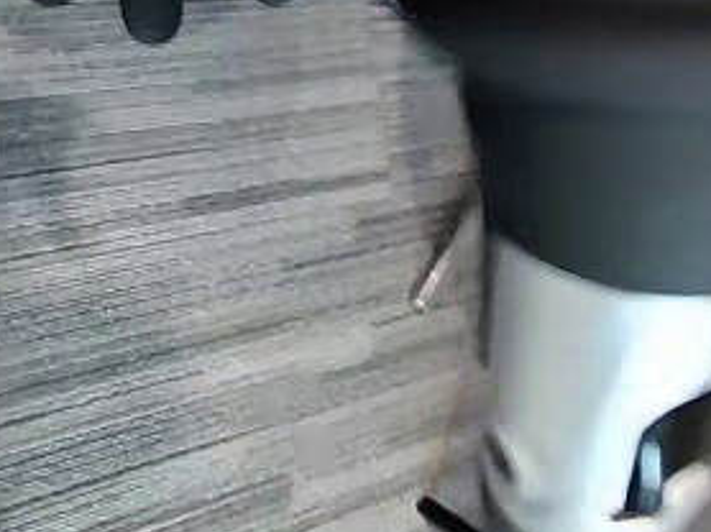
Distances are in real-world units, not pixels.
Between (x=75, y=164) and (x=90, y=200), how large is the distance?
0.103 feet

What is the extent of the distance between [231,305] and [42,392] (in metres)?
0.174

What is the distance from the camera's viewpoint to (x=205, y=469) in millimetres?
691

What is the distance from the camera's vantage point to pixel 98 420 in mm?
626

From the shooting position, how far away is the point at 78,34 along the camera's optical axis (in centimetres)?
57.0

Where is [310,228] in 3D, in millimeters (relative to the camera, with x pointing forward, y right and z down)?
(717, -40, -36)

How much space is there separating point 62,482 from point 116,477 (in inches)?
1.76

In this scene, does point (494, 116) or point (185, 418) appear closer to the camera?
point (494, 116)

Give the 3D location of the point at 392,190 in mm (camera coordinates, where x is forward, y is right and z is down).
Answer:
(765, 37, -76)

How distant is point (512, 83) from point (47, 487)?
2.056ft

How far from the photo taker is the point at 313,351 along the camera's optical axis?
0.736m

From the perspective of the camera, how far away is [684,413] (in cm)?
12.7

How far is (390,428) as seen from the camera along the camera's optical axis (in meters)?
0.797

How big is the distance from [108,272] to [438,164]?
35.3 centimetres

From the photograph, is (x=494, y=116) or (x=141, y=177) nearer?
(x=494, y=116)

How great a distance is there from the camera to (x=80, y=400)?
0.615m

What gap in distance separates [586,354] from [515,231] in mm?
22

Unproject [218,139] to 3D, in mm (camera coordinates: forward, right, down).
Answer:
(653, -116, -110)

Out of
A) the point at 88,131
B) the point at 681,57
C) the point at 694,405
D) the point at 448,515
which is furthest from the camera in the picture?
the point at 448,515

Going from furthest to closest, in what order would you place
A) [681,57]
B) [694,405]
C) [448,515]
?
[448,515]
[694,405]
[681,57]

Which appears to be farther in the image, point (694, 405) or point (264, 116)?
point (264, 116)

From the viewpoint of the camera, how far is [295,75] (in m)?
0.689

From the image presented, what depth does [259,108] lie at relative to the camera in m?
0.672
